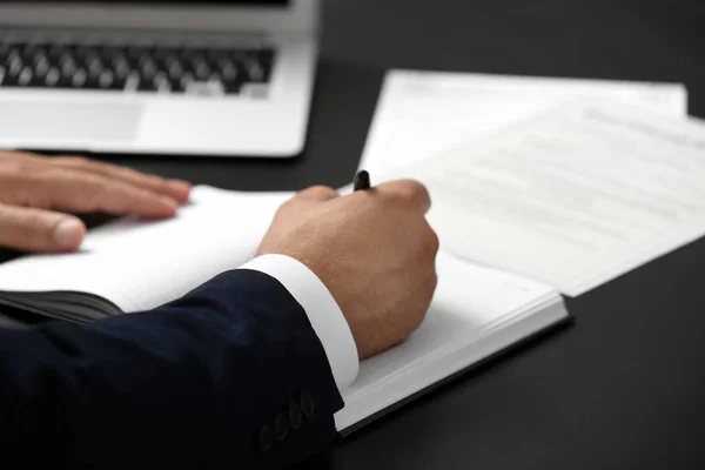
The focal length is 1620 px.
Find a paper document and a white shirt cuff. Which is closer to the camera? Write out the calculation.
Paper document: at (481, 108), depth ≈ 114.7 cm
White shirt cuff: at (316, 313), depth ≈ 79.1 cm
Comparison: 79.1 < 114.7
Closer: white shirt cuff
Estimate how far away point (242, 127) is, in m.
1.10
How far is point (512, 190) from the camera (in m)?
1.02
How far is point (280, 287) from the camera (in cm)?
79.2
